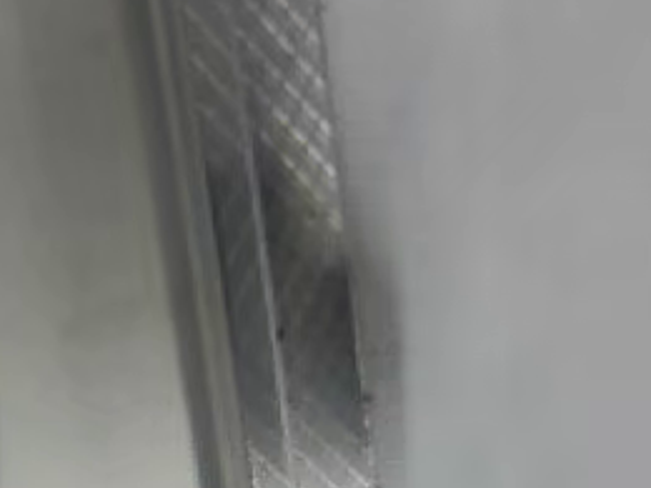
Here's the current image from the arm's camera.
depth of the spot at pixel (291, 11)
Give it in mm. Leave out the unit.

138

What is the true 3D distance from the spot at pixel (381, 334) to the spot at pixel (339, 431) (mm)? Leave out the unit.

13

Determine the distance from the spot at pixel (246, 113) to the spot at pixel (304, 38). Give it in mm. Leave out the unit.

11

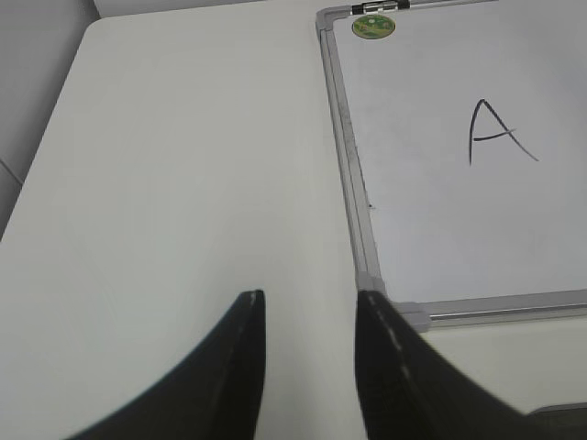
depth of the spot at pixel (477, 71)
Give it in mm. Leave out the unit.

515

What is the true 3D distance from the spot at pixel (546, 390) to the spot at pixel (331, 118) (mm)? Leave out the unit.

315

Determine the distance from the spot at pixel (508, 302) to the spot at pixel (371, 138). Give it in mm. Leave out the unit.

202

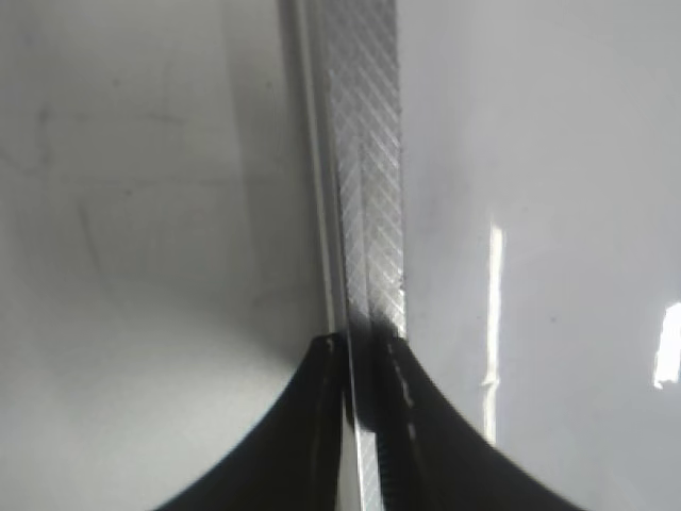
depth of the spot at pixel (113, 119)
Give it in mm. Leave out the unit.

92

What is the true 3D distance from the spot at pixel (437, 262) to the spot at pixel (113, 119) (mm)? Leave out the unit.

74

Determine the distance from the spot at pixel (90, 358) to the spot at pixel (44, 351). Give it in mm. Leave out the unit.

8

